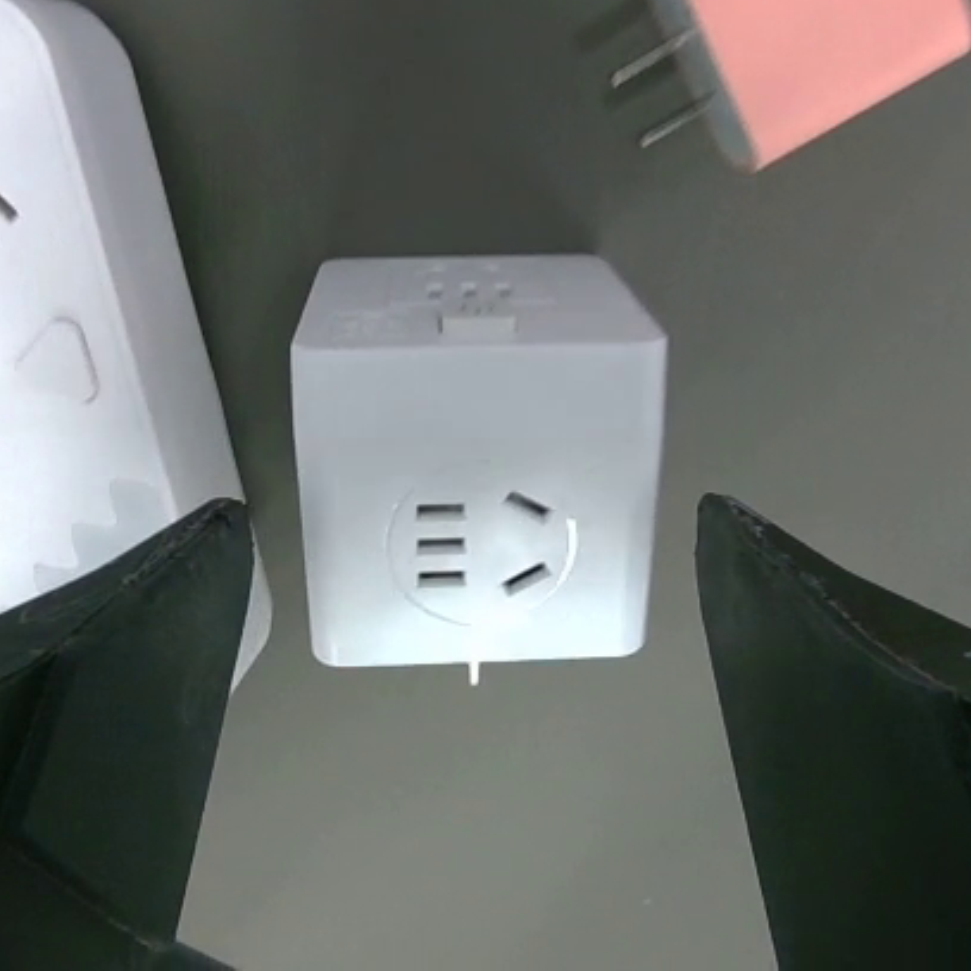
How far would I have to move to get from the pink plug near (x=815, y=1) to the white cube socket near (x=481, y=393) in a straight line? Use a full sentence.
The straight-line distance between the pink plug near (x=815, y=1) and the white cube socket near (x=481, y=393) is 8.7cm.
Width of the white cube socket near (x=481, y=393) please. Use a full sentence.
A grasp on the white cube socket near (x=481, y=393) requires a jaw opening of about 5.7cm.
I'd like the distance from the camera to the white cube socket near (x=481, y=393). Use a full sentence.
The camera sees the white cube socket near (x=481, y=393) at a depth of 14.2cm.
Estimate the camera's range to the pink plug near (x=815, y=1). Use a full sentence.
In camera coordinates, the pink plug near (x=815, y=1) has a depth of 15.4cm.
